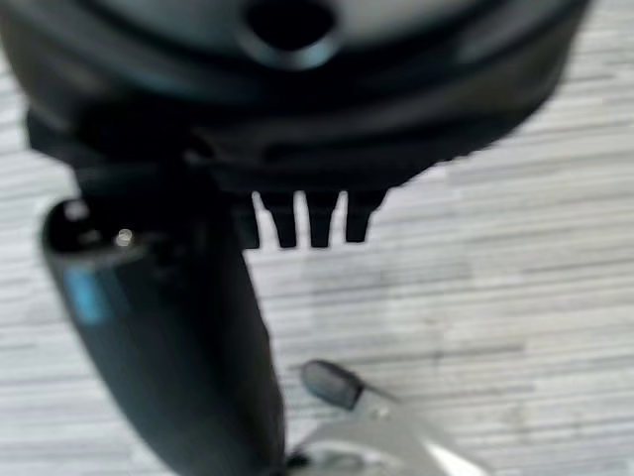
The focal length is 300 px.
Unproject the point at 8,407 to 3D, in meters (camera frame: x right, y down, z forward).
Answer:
(-0.690, 0.353, 0.655)

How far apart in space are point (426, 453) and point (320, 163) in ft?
0.819

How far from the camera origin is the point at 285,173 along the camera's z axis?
0.070 m

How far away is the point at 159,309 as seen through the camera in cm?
6.7

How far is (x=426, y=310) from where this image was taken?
1.906 ft

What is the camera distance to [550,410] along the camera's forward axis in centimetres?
53.6

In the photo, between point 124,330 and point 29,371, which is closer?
point 124,330

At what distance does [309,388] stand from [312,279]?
208mm

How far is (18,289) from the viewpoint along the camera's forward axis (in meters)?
0.709

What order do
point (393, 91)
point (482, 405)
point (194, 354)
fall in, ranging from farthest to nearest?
point (482, 405), point (194, 354), point (393, 91)

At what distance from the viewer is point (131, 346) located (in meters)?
0.067

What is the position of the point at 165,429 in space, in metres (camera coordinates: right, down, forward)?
(-0.043, 0.052, 0.086)

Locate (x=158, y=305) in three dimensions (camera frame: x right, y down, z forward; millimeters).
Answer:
(-35, 13, 67)

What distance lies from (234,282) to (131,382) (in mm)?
34

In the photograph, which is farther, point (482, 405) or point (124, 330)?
point (482, 405)

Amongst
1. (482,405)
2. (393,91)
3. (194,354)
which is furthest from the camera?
(482,405)

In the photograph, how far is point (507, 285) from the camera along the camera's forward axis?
1.891 feet

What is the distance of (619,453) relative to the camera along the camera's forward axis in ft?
1.676

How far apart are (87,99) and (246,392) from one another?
0.277 feet

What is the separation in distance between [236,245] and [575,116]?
2.727ft

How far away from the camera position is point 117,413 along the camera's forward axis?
2.018 ft

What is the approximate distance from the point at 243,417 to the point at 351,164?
3.35 inches
